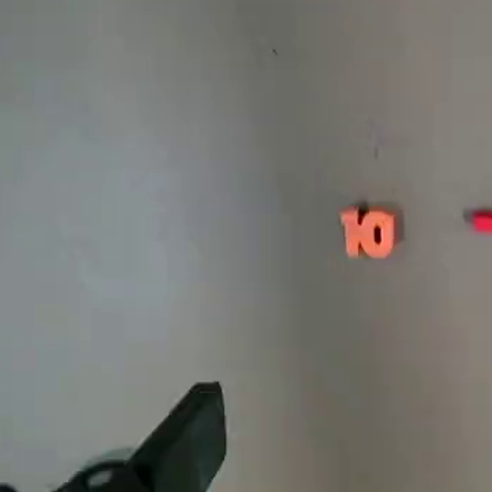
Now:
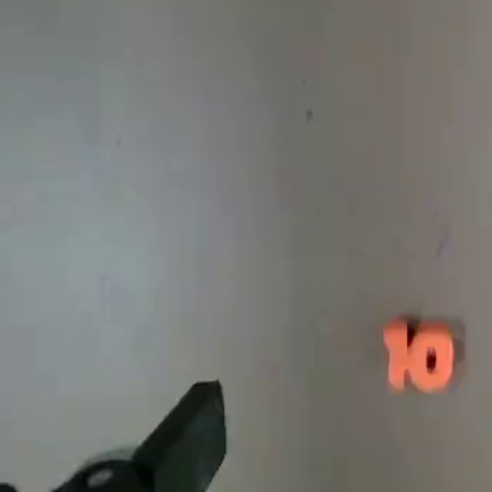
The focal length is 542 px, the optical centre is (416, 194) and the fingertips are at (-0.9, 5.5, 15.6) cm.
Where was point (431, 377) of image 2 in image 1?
[378, 246]
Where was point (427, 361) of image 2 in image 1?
[374, 235]
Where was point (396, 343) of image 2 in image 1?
[350, 221]
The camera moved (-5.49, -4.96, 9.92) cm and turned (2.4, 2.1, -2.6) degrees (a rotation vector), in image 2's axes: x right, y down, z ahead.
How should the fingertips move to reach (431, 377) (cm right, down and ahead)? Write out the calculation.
Same point in image 1: (378, 246)
Lens distortion: small
Corrected for the turn = (378, 246) rotated by (-2.4, -2.1, 2.6) degrees = (355, 267)
Shift in y = 267 - 377 = -110 px
Pixels from centre = 267 - 194 = 73 px
Depth = (focal length · move down - pixels from centre · move ahead) / shift = (542 · (-4.96) - 73 · 9.92) / (-110) = (-2688.32 - 724.16) / (-110) = -3412.48 / (-110) = 31.0 cm
Right of the camera = (x - centre x) · depth / focal length = (431 - 416) · 31.0 / 542 = 0.9 cm
Down from the camera = (y - centre y) · depth / focal length = (377 - 194) · 31.0 / 542 = 10.5 cm
Offset = (right, down, depth) - fingertips = (0.9, 10.5, 31.0) - (-0.9, 5.5, 15.6) = (1.8, 5.0, 15.4) cm
Is that point where the fingertips would close? no
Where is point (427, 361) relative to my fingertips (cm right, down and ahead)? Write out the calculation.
Same point in image 1: (374, 235)
Lens distortion: small
Corrected for the turn = (374, 235) rotated by (-2.4, -2.1, 2.6) degrees = (351, 256)
Shift in y = 256 - 361 = -105 px
Pixels from centre = 256 - 194 = 62 px
Depth = (focal length · move down - pixels from centre · move ahead) / shift = (542 · (-4.96) - 62 · 9.92) / (-105) = (-2688.32 - 615.04) / (-105) = -3303.36 / (-105) = 31.5 cm
Right of the camera = (x - centre x) · depth / focal length = (427 - 416) · 31.5 / 542 = 0.6 cm
Down from the camera = (y - centre y) · depth / focal length = (361 - 194) · 31.5 / 542 = 9.7 cm
Offset = (right, down, depth) - fingertips = (0.6, 9.7, 31.5) - (-0.9, 5.5, 15.6) = (1.5, 4.2, 15.9) cm
Is that point where the fingertips would close? no
